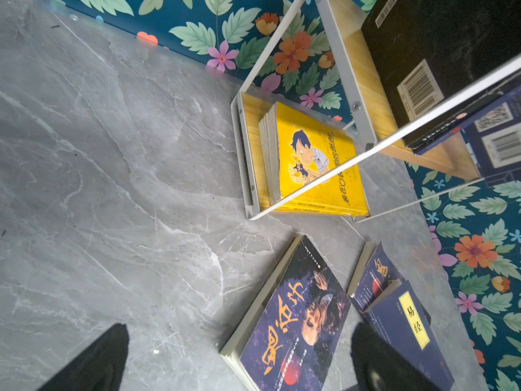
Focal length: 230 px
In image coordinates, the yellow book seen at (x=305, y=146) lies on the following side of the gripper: right.
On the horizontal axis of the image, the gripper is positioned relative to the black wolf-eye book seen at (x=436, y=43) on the left.
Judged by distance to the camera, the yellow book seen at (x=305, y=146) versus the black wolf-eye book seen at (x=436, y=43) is farther.
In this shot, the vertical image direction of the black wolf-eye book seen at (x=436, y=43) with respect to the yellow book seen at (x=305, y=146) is up.
